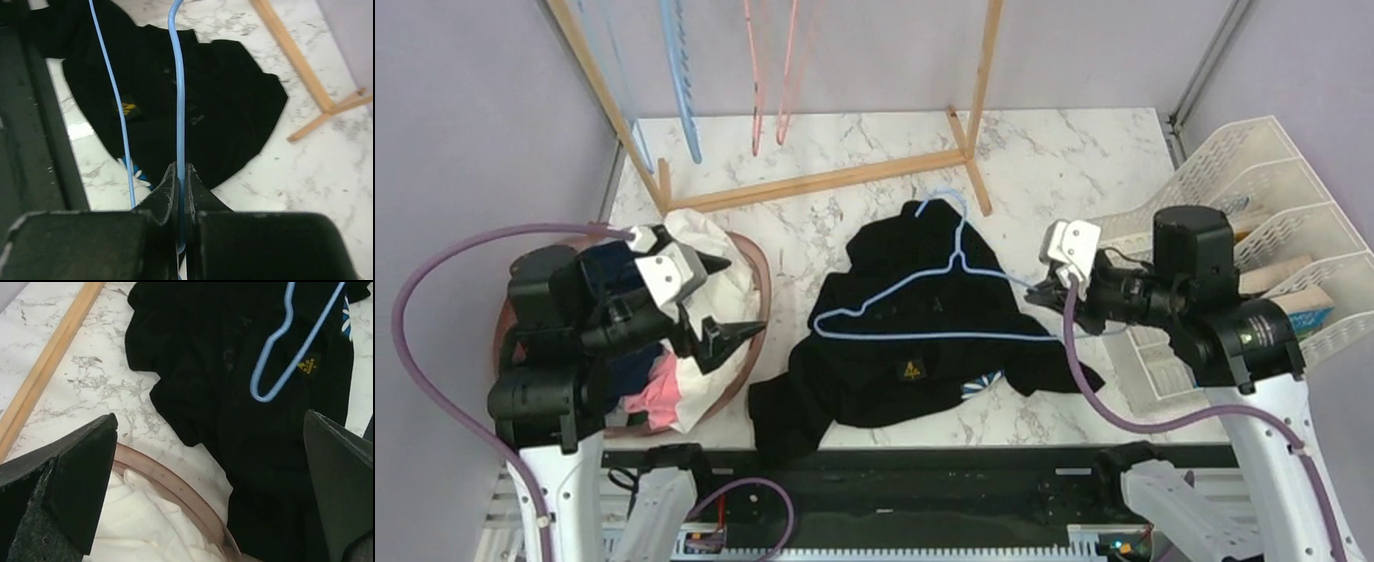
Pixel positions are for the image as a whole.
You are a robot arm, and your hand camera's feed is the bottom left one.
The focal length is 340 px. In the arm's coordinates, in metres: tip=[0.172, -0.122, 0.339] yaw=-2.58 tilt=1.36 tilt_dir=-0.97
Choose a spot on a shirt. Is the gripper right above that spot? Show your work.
Shirt: pixel (208, 317)
Going straight down, the gripper lands at: (258, 502)
Error right in the image ≈ -0.066 m
Error up in the image ≈ 0.299 m
Image right, in the arm's axes = (cos(yaw), sin(yaw)) = (cos(-2.58), sin(-2.58)) = (-0.846, -0.533)
Image up, in the arm's axes = (-sin(yaw), cos(yaw)) = (0.533, -0.846)
Move = error right * image right + error up * image up = -0.066 * (-0.846, -0.533) + 0.299 * (0.533, -0.846) = (0.215, -0.218) m
New position = tip + move = (0.172, -0.122) + (0.215, -0.218) = (0.387, -0.340) m
Length of the move = sqrt(0.215^2 + (-0.218)^2) = 0.306 m
Lined up (within 0.02 m)? 0.306 >= 0.02, so no
